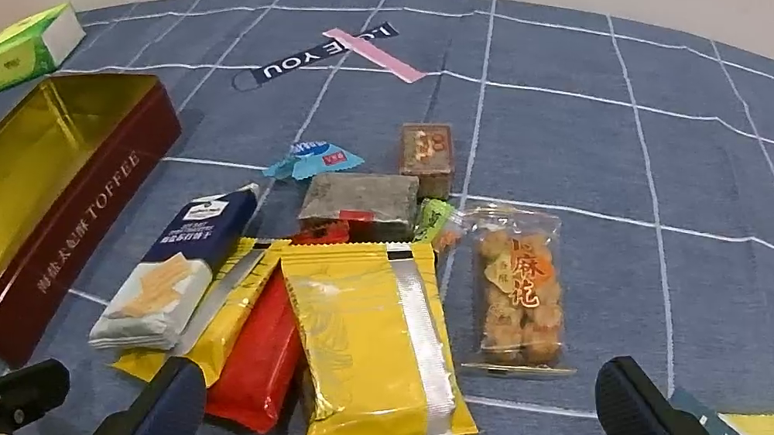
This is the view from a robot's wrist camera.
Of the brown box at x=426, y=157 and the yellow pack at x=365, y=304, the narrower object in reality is the brown box.
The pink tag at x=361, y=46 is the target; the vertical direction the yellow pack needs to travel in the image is up.
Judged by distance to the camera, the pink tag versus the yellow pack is farther.
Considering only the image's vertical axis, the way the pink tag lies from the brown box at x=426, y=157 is up.
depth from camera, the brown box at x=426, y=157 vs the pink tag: closer
